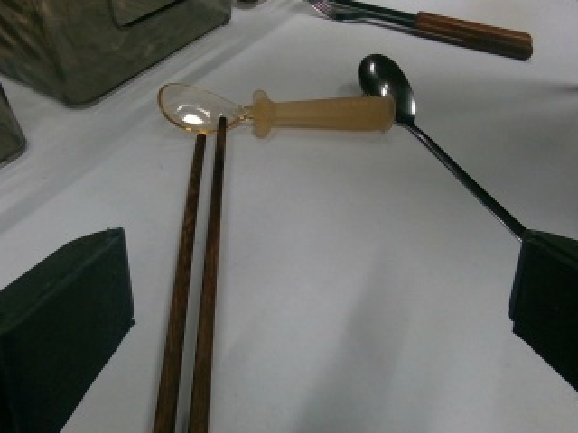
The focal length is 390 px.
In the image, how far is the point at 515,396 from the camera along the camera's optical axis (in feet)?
0.472

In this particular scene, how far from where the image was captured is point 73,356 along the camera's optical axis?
6.8cm

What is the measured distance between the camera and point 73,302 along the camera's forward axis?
2.64 inches

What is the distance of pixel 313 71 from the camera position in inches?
10.56

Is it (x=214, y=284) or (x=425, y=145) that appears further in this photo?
(x=425, y=145)

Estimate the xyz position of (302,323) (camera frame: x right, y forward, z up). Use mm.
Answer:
(5, 150, -41)

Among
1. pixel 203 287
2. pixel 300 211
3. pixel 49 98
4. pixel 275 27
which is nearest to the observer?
pixel 203 287

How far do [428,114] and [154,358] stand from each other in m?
0.215

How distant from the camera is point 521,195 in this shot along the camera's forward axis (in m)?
0.215

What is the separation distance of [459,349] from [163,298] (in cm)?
11.6

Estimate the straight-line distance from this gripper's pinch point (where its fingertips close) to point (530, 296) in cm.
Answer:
5.4

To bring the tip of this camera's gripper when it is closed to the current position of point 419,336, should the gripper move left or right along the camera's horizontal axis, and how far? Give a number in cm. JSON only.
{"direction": "right", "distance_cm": 4.3}

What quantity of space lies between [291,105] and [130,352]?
149 mm

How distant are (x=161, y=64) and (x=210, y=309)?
17.3 cm

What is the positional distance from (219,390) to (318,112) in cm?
15.0

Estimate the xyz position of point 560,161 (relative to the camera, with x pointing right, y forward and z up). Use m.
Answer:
(0.166, 0.240, 0.034)

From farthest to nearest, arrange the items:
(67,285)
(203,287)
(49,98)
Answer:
1. (49,98)
2. (203,287)
3. (67,285)

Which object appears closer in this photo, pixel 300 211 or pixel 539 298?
pixel 539 298

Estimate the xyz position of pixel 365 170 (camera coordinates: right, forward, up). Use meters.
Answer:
(0.041, 0.211, 0.025)

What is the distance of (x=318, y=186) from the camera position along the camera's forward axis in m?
0.198

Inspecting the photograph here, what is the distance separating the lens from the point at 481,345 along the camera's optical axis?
0.155m

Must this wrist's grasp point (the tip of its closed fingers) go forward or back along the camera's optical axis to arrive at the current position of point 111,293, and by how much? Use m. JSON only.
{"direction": "back", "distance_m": 0.035}

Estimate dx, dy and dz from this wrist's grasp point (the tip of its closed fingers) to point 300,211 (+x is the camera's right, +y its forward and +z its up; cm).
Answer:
(-0.3, 7.2, 1.0)

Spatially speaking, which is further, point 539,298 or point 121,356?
point 121,356

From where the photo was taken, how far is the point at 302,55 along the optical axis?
28.0cm

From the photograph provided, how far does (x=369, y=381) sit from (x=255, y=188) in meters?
0.100

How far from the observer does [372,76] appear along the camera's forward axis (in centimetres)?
24.0
